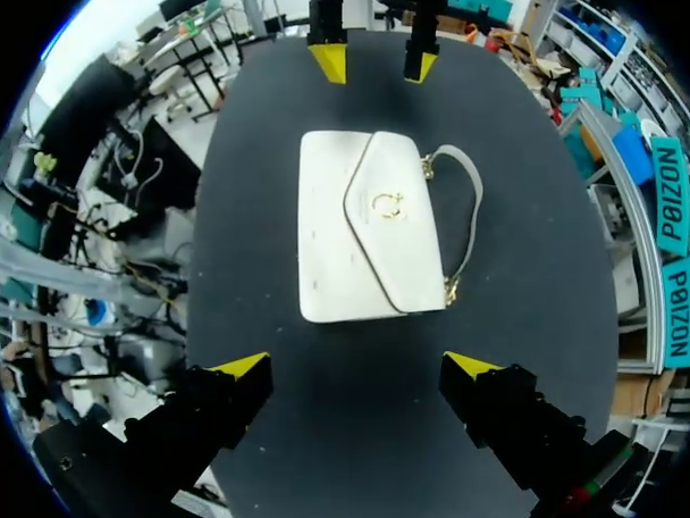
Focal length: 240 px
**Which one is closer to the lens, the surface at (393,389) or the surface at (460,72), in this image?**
Of the surface at (393,389) and the surface at (460,72), the lower depth value goes to the surface at (393,389).

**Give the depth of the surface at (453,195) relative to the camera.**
The surface at (453,195) lies at roughly 0.277 m from the camera.

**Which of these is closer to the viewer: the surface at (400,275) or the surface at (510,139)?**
In this photo, of the surface at (400,275) and the surface at (510,139), the one closer to the camera is the surface at (400,275).

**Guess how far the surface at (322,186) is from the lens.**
The surface at (322,186) lies at roughly 0.223 m from the camera.

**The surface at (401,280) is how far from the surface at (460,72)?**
The vector from the surface at (460,72) to the surface at (401,280) has a length of 0.499 m.

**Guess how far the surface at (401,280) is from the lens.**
The camera is separated from the surface at (401,280) by 0.199 m.

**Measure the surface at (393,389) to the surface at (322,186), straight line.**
The surface at (393,389) and the surface at (322,186) are 0.218 m apart.

